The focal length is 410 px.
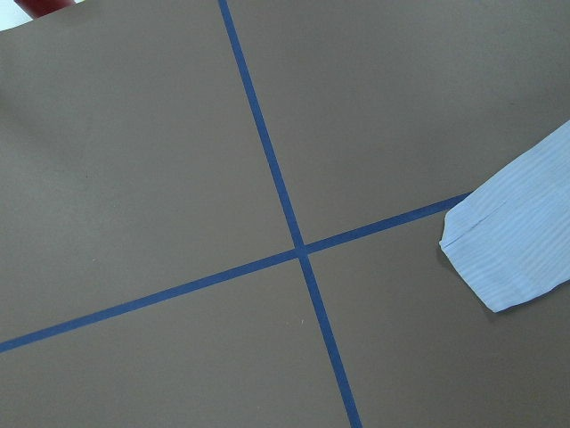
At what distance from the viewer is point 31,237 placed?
46.4cm

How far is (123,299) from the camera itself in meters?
0.44

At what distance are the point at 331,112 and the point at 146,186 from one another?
0.22 meters

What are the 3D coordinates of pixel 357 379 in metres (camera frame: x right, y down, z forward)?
(0.068, 0.154, 0.391)

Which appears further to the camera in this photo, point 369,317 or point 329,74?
point 329,74

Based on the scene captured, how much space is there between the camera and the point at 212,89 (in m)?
0.48

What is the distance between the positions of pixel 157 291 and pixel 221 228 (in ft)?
0.30

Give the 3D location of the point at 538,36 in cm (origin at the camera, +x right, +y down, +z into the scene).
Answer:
(27.4, -19.5, 44.6)

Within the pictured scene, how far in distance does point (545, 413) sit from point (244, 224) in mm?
330

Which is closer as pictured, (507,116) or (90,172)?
(507,116)

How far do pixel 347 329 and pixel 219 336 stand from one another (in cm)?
12.8

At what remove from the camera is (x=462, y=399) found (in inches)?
14.84

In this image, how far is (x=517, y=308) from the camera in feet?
1.28

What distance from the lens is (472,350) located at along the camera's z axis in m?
0.39

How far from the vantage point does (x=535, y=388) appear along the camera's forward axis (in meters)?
0.37

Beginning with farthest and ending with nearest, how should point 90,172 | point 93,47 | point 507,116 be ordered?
point 93,47, point 90,172, point 507,116

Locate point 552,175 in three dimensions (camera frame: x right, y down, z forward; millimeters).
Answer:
(264, -41, 409)

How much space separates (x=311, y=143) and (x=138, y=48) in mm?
247

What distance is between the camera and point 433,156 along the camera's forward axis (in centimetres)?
43.1

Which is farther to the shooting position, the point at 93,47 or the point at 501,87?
the point at 93,47

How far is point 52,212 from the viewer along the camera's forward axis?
468 millimetres

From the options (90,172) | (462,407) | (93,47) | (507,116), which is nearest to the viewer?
(462,407)

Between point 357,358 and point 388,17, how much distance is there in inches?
14.73
